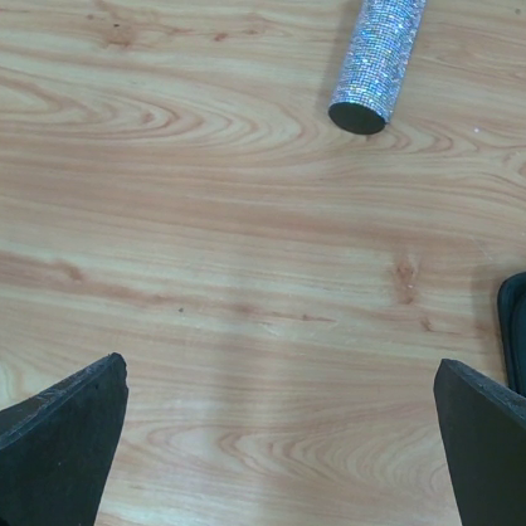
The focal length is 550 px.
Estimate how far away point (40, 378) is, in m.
0.331
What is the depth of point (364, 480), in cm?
32.6
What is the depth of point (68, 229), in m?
0.348
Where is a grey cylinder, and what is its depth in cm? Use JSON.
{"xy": [363, 110], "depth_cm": 33.5}
